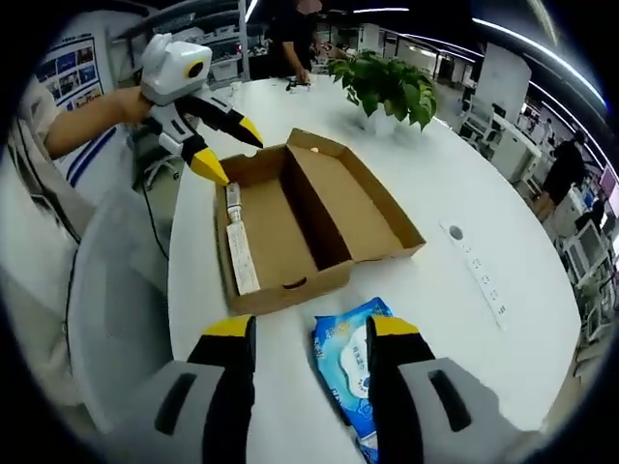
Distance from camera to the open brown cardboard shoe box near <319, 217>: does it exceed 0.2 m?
Yes
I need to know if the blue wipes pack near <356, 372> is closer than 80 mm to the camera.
No
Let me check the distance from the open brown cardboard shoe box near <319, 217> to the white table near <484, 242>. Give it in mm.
Approximately 411 mm
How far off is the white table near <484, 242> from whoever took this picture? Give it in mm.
Approximately 359 mm
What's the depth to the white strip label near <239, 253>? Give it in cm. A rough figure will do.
Approximately 27 cm
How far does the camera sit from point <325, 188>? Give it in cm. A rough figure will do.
Approximately 33 cm
